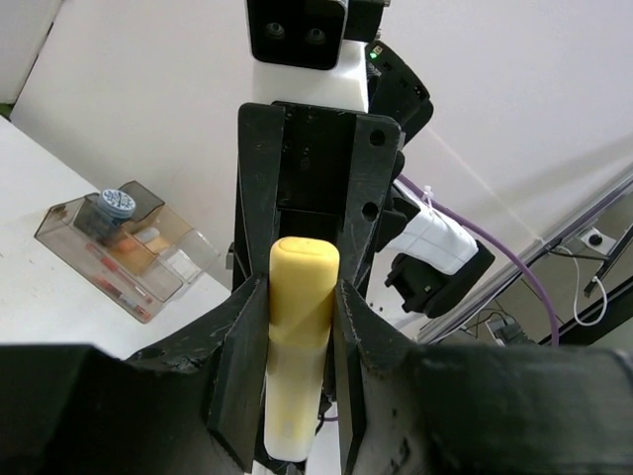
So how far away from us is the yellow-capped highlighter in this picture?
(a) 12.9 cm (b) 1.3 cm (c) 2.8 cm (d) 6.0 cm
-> (a)
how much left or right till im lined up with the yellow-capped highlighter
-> right: 0.2 cm
